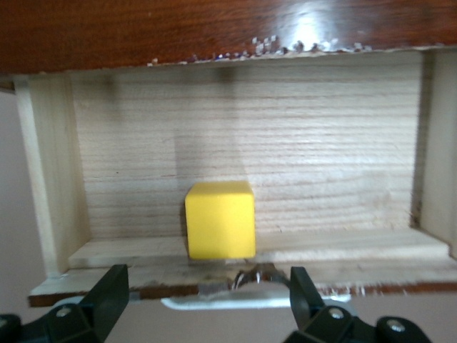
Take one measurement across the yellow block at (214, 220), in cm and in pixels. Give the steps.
Actual size: about 4.8 cm
Opposite edges: (186, 221), (253, 219)
Size in pixels = sqrt((253 - 186)^2 + (221 - 219)^2) = 67 px
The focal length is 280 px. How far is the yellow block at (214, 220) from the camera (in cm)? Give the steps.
Distance = focal length * actual size / size in pixels = 280 * 4.8 / 67 = 20.1 cm
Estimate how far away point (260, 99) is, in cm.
22.9
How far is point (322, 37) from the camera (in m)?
0.143
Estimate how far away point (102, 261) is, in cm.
21.5
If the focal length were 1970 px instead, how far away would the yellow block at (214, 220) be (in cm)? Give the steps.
Distance = focal length * actual size / size in pixels = 1970 * 4.8 / 67 = 141.1 cm
